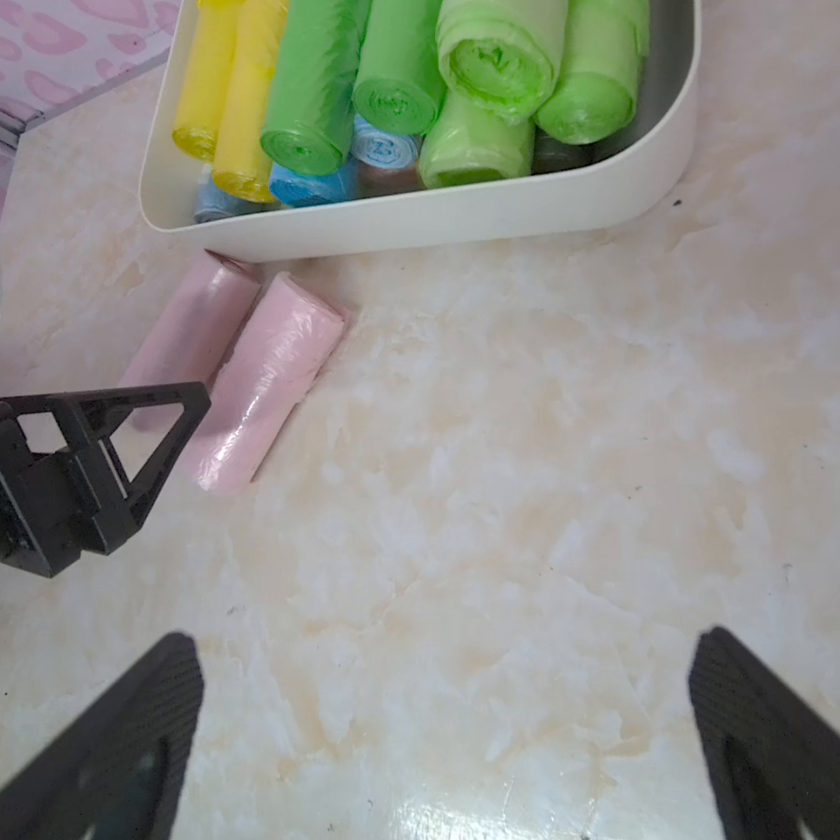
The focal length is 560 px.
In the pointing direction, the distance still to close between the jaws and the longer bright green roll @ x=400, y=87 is 22 cm.
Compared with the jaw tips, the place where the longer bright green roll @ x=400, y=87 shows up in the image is higher.
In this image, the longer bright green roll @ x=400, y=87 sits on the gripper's left.
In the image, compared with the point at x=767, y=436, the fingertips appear lower.
